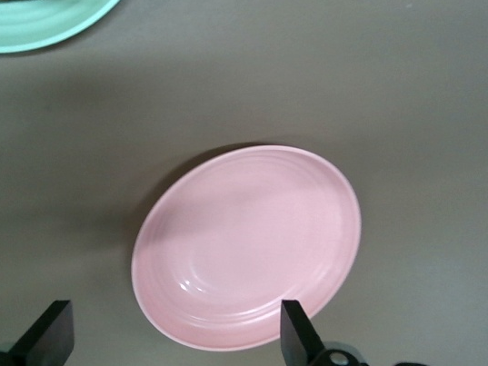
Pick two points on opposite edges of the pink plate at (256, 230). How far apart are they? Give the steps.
True span: about 19.5 cm
Edge pixels: (144, 311), (347, 182)
Apparent span = sqrt((347 - 144)^2 + (311 - 182)^2) = 241 px
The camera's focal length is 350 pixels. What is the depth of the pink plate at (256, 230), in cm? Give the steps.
Depth = focal length * true span / apparent span = 350 * 19.5 / 241 = 28.3 cm
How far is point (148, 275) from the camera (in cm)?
28.3
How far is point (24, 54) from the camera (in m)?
0.218
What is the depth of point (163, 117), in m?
0.255
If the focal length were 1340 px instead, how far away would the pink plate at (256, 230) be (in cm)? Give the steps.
Depth = focal length * true span / apparent span = 1340 * 19.5 / 241 = 108.4 cm
